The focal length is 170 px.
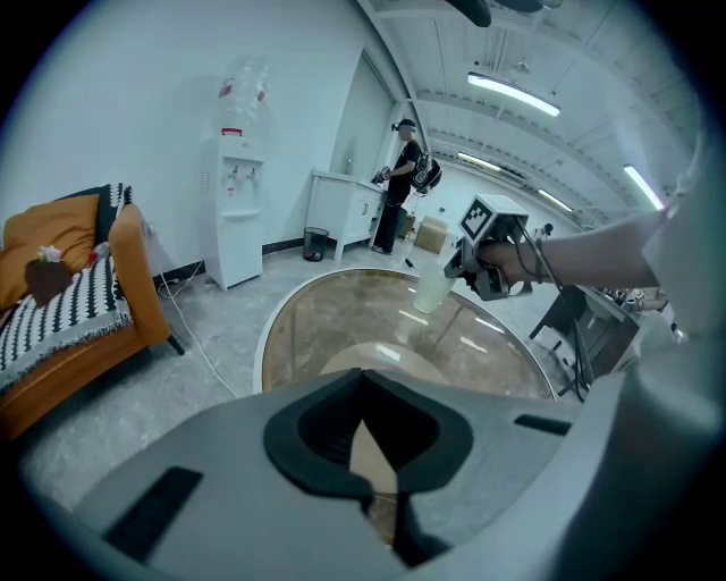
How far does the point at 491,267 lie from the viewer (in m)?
0.23

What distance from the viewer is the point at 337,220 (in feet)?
5.09

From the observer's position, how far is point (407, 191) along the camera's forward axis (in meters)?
1.87

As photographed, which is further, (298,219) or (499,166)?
(499,166)

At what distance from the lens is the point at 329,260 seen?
167.1 cm

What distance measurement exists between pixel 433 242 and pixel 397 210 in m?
1.64

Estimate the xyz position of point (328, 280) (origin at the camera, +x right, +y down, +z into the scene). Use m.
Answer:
(-0.077, -0.019, 0.405)

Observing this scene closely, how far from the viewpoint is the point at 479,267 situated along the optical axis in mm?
240

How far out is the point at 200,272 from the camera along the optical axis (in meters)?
0.93

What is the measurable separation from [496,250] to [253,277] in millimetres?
1304

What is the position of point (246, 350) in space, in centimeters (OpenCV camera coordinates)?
(-48.8, 26.3, 64.0)

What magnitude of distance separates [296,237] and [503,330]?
5.919 ft

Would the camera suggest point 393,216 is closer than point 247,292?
No

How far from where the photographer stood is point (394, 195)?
6.292 feet

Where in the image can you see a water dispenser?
(238, 203)

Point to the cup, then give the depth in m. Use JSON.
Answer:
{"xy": [430, 289], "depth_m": 0.381}

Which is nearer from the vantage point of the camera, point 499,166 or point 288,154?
point 288,154

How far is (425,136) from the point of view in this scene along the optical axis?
3539 millimetres

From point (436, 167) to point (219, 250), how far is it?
86.30 inches
